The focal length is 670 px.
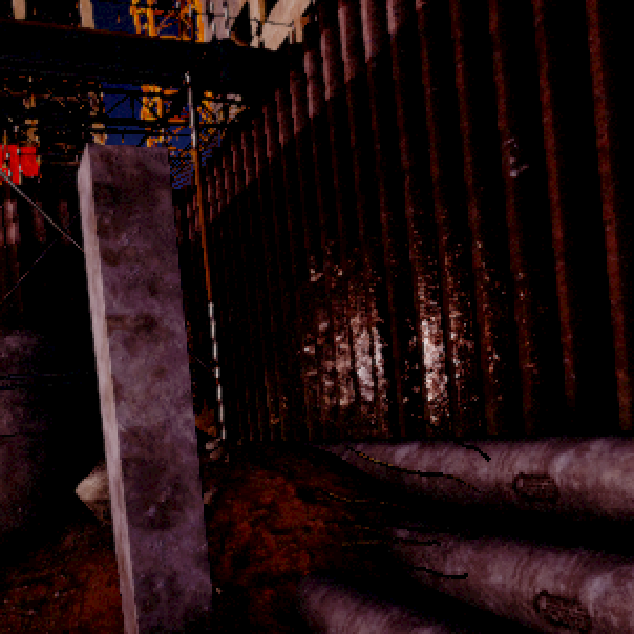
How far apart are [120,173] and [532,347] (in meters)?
3.79

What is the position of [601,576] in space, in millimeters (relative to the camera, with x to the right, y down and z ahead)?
(1687, 1559, 3946)

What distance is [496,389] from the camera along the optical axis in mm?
6633

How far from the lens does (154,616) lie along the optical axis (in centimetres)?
457

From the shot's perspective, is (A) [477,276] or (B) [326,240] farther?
(B) [326,240]

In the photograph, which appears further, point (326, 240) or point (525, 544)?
point (326, 240)

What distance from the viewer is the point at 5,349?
9896mm

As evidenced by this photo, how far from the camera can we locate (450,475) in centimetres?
565

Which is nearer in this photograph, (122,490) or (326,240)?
(122,490)

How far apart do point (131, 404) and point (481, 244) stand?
379cm

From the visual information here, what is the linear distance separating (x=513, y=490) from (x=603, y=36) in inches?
136

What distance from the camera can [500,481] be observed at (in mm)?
5445

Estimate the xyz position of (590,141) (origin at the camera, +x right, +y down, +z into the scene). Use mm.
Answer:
(2146, -1310, 5928)

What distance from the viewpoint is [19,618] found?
651 cm

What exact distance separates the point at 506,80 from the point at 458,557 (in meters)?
4.20

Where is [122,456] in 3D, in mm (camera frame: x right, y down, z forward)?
(-1419, 1030, 4700)

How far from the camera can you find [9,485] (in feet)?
31.3

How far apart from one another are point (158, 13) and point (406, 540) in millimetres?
34737

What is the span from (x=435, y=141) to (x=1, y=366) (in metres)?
6.88

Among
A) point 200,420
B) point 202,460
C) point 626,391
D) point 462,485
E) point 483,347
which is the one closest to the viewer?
point 626,391

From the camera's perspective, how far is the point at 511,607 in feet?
14.8

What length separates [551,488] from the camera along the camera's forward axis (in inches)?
196

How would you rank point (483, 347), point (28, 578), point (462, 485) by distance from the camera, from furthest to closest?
point (28, 578), point (483, 347), point (462, 485)
